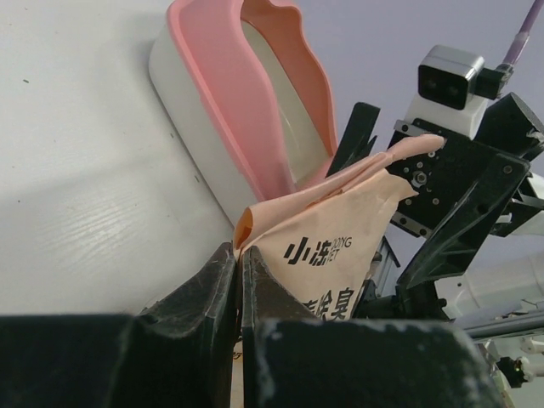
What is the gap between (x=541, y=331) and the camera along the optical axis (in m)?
0.856

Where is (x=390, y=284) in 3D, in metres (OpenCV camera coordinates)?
(0.283, 0.193, 0.894)

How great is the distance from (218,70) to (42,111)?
185mm

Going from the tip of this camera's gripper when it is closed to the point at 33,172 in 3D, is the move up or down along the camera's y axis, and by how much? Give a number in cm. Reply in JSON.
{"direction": "up", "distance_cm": 4.5}

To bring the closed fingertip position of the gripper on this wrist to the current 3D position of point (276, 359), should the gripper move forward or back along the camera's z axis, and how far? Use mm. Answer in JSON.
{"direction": "back", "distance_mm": 118}

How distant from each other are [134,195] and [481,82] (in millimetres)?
334

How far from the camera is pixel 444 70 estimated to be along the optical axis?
284 mm

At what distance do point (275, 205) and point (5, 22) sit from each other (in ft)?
1.206

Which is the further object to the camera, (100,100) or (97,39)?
(97,39)

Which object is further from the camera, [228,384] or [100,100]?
[100,100]

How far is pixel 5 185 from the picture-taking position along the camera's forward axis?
28.7 cm

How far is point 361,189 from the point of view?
7.49 inches

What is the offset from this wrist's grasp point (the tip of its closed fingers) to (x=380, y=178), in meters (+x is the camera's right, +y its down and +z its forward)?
(0.070, -0.032, 0.052)

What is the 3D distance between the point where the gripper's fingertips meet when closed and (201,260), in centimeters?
29.4

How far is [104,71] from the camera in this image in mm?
420

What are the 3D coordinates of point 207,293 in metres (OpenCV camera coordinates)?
(-0.016, 0.022, 0.091)

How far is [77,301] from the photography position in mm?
298

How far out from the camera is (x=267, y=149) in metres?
0.424

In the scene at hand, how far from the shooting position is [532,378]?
142.0 centimetres

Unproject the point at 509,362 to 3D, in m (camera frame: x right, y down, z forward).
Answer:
(0.922, 0.617, 1.455)

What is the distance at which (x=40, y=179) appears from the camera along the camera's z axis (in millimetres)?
311

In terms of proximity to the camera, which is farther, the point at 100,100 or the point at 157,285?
the point at 100,100

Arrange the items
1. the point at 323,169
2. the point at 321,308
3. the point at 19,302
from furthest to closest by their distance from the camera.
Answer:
the point at 323,169 → the point at 19,302 → the point at 321,308

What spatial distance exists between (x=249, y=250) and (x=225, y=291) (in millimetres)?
39

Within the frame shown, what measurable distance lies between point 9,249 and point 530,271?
2.152 ft

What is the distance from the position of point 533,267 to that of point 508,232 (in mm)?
215

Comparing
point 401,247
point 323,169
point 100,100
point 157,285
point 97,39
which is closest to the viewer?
point 157,285
